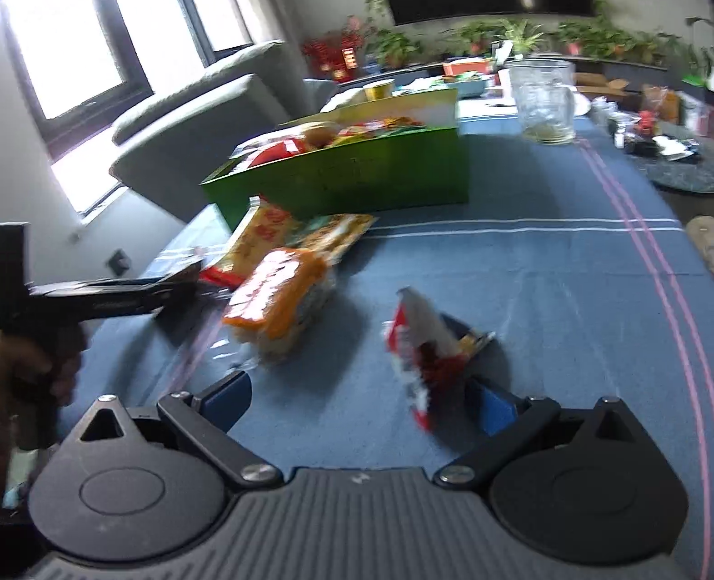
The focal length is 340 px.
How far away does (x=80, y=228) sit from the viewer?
835 millimetres

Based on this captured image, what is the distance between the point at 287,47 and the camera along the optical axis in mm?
588

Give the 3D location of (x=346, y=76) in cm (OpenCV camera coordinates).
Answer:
(-7.6, -152.5, 206.8)

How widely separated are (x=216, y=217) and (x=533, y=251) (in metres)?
0.39

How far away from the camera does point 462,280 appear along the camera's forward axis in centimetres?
20.0

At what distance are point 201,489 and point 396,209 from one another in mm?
267

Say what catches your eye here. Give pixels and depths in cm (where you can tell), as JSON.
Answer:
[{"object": "red-and-white pack", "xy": [423, 348], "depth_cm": 13.2}, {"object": "glass jug", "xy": [543, 101]}]

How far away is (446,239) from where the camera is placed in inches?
9.24

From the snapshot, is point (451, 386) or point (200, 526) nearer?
point (200, 526)

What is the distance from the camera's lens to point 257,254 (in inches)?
9.48

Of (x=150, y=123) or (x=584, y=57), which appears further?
(x=584, y=57)

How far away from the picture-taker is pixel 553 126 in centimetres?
29.5

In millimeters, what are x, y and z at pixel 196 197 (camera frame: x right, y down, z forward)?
(-443, -256, 836)

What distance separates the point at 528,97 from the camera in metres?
0.29

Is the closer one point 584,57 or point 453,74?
point 453,74

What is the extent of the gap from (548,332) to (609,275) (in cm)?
6.4

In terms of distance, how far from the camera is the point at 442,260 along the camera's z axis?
219 mm

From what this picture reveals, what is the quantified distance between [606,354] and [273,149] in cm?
32.6
